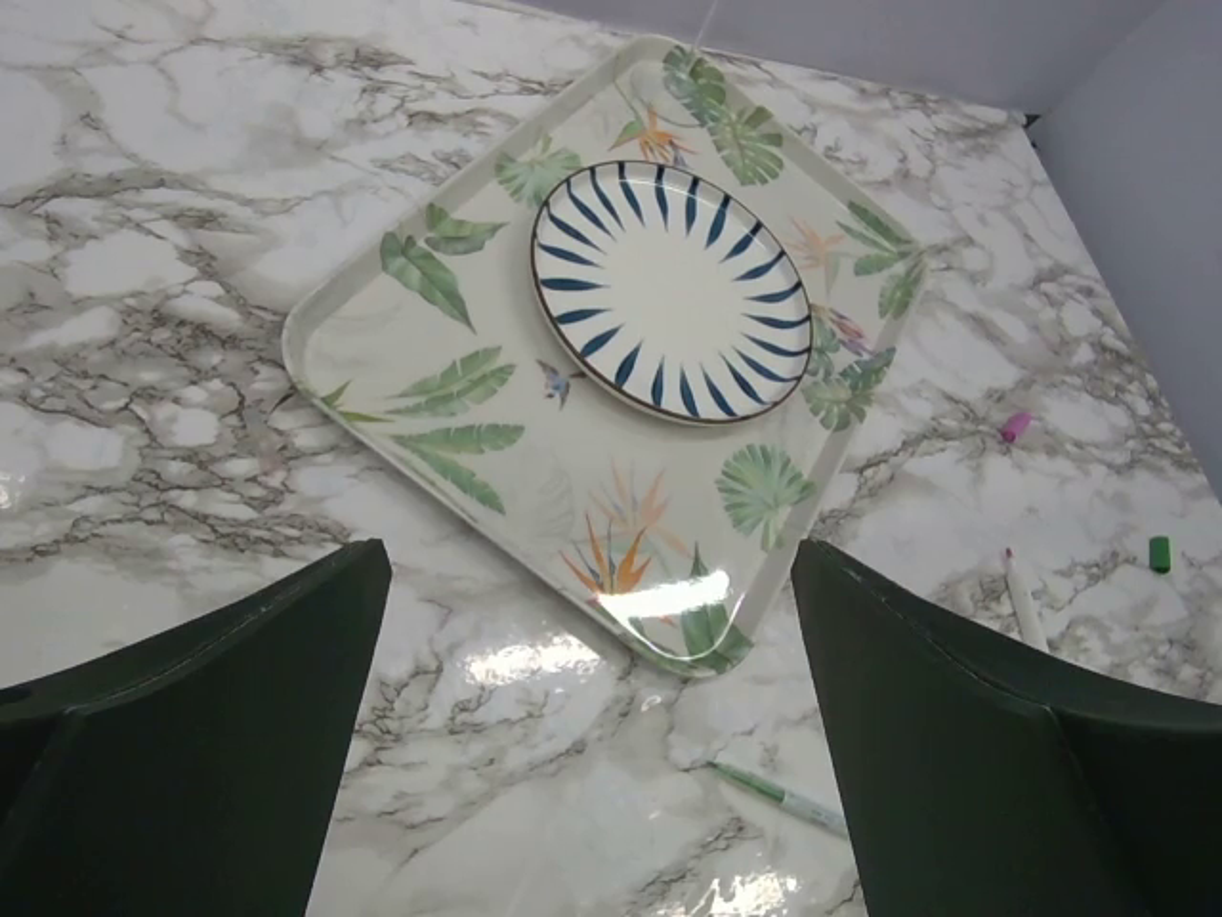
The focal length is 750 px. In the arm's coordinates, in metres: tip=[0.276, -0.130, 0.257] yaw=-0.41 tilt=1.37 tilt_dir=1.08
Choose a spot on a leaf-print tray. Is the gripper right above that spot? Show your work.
Leaf-print tray: at (659, 524)
Going straight down, the gripper lands at: (408, 727)
Error right in the picture ≈ 0.128 m
Error up in the picture ≈ 0.119 m
Picture right, in the arm's axes = (cos(yaw), sin(yaw)) = (cos(-0.41), sin(-0.41)) = (0.917, -0.399)
Picture up, in the arm's axes = (-sin(yaw), cos(yaw)) = (0.399, 0.917)
Move = error right × picture right + error up × picture up = 0.128 × (0.917, -0.399) + 0.119 × (0.399, 0.917) = (0.165, 0.058) m
Target = tip + move = (0.276, -0.130) + (0.165, 0.058) = (0.441, -0.072) m
Distance to move = √(0.165² + 0.058²) = 0.175 m
Lined up (within 0.02 m)? 0.175 ≥ 0.02, so no
